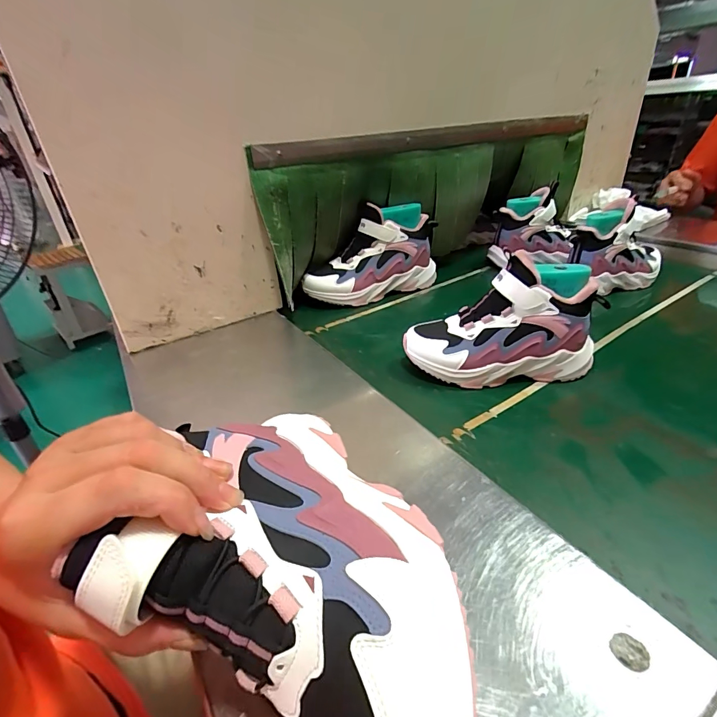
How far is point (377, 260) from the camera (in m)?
0.685
